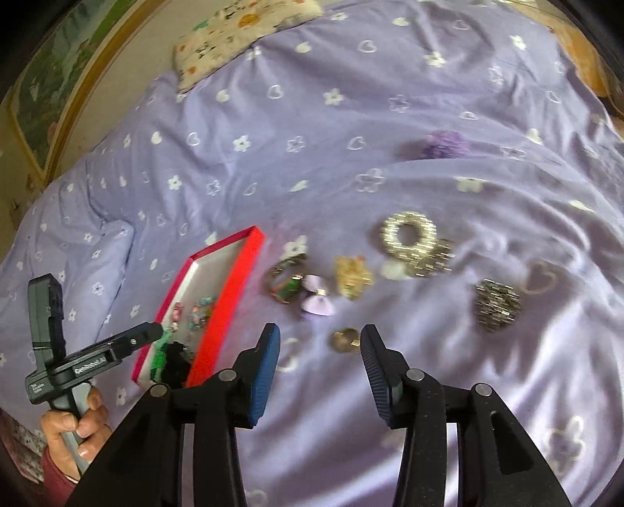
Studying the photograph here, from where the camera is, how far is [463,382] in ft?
0.40

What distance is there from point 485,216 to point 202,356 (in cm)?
33.8

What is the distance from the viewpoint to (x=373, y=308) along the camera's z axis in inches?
8.29

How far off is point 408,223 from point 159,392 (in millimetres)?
258

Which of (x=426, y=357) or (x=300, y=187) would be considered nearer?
(x=426, y=357)

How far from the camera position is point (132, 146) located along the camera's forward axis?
50.4cm

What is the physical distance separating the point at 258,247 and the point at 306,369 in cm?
21.9

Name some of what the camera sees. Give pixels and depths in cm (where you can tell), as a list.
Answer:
- gold ring (345, 340)
- bed (312, 137): 47.3 cm

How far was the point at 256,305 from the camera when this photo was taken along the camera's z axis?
0.936 feet

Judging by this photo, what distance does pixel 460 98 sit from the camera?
1.084ft

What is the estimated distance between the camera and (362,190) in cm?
32.0

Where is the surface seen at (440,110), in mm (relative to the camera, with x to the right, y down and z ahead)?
(248, -317, 361)

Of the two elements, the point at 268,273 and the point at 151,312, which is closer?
the point at 268,273

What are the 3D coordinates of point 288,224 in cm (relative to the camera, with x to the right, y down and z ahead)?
(-4.3, -6.5, 36.2)

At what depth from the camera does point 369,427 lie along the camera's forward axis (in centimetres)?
13.7

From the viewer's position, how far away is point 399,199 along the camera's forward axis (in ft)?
0.92

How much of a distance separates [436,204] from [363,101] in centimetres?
32.8

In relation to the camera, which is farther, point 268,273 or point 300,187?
point 300,187
